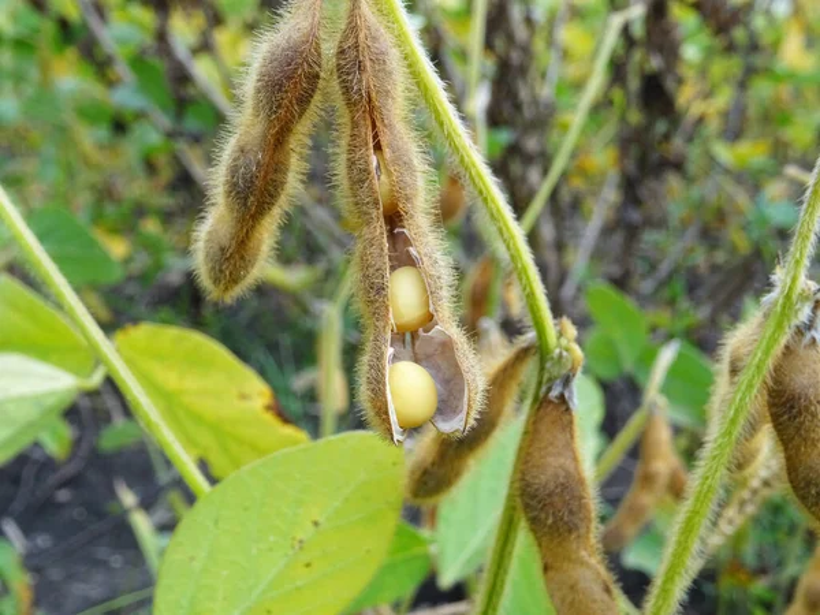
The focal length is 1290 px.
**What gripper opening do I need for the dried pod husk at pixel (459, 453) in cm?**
0.9 cm

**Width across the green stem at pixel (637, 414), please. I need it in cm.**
0.3 cm

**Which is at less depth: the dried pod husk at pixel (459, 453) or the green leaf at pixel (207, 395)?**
the dried pod husk

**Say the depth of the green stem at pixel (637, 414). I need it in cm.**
28.1 cm

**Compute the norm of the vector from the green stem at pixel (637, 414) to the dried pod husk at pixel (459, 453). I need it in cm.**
8.9 cm

